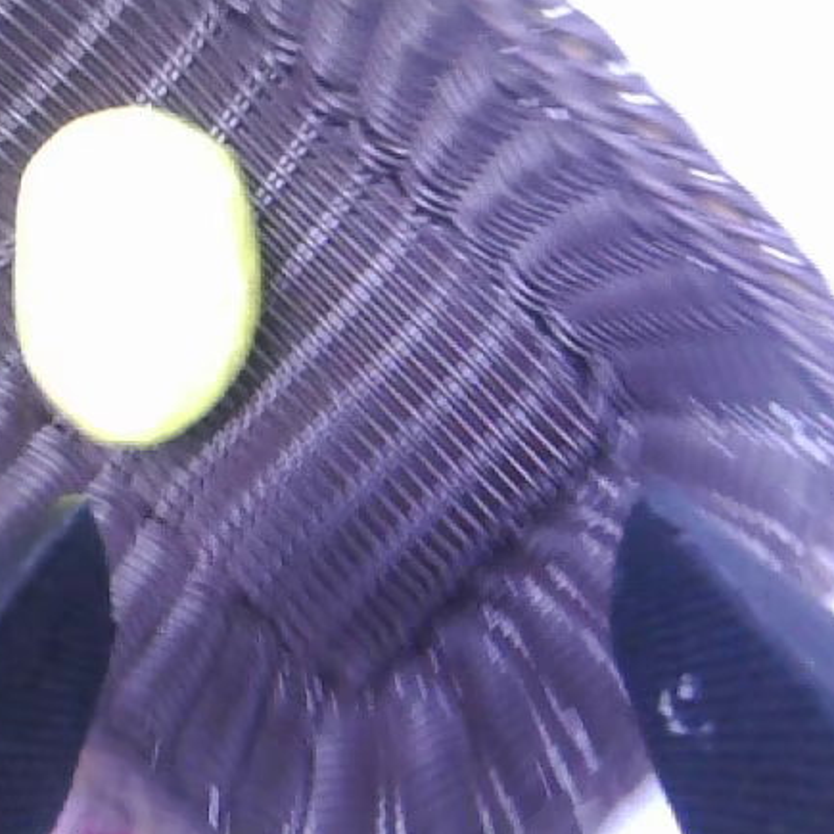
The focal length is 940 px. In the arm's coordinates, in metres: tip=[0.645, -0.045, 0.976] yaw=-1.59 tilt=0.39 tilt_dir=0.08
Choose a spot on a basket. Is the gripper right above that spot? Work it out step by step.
Basket: pixel (533, 311)
Spot straight below the gripper: (378, 437)
Gap right in the picture ≈ 0.046 m
Gap up in the picture ≈ 0.038 m
Picture right, in the arm's axes = (cos(yaw), sin(yaw)) = (cos(-1.59), sin(-1.59)) = (-0.019, -1.000)
Picture up, in the arm's axes = (-sin(yaw), cos(yaw)) = (1.000, -0.019)
Move = gap right · picture right + gap up · picture up = 0.046 · (-0.019, -1.000) + 0.038 · (1.000, -0.019) = (0.037, -0.047) m
New position = tip + move = (0.645, -0.045) + (0.037, -0.047) = (0.682, -0.092) m
Length of the move = √(0.037² + (-0.047)²) = 0.060 m
Lined up (within 0.02 m)? 0.060 ≥ 0.02, so no
